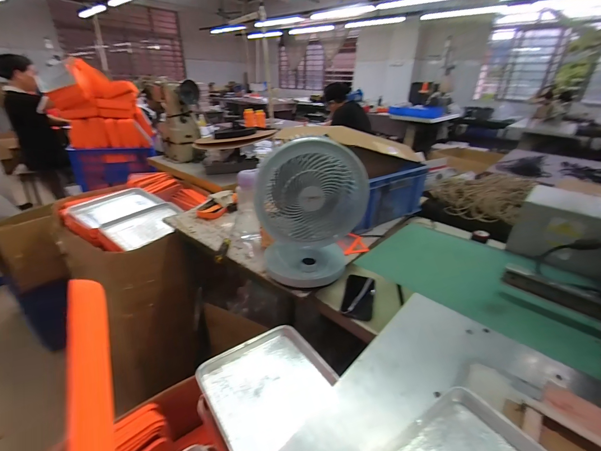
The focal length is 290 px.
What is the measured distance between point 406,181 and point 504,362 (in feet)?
1.864

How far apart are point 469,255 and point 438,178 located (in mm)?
686

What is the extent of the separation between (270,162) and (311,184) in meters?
0.089

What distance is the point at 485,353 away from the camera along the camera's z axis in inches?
17.05

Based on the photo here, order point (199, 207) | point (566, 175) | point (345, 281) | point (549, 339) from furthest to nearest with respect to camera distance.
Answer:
point (566, 175) > point (199, 207) > point (345, 281) > point (549, 339)

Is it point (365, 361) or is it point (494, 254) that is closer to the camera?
point (365, 361)

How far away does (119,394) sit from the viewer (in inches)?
39.28

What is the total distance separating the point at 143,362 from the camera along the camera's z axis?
1028mm

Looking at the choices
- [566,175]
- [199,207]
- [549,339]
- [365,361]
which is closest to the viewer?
[365,361]

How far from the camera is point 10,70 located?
5.934 ft

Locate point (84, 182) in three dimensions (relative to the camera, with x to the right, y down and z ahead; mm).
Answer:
(-1279, -257, 1709)

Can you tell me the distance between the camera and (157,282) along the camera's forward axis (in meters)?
0.923

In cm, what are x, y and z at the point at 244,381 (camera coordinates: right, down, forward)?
(-8.7, 24.3, 44.9)

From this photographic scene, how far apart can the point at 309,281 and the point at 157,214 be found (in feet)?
2.178

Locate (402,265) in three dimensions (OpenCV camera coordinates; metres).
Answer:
(0.247, 0.096, 0.697)

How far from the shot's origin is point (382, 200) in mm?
867

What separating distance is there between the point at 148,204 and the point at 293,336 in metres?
0.808

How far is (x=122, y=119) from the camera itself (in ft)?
5.390

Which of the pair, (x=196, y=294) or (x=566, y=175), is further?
(x=566, y=175)

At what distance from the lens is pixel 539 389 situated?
0.381 metres

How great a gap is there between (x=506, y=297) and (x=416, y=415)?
1.092ft

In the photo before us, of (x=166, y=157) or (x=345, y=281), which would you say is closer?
(x=345, y=281)

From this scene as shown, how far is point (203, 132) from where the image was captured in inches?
95.59
